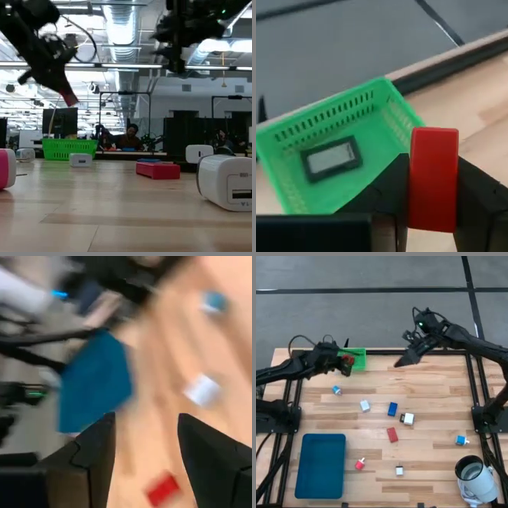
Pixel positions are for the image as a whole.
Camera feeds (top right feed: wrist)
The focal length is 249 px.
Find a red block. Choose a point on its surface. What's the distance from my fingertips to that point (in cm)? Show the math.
Where the fingertips would meet: at (428, 164), depth ≈ 11.0 cm
Red block: at (432, 177), depth ≈ 8.3 cm
Forward = object depth − fingertip depth = 8.3 − 11.0 = -2.7 cm
Right of the fingertips ≈ -0.1 cm
Down from the fingertips ≈ 0.0 cm
Distance = √(forward² + right² + down²) = √((-2.7)² + (-0.1)² + 0.0²) = 2.7 cm
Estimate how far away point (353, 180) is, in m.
0.278
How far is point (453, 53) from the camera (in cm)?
39.7
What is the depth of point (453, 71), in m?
0.380
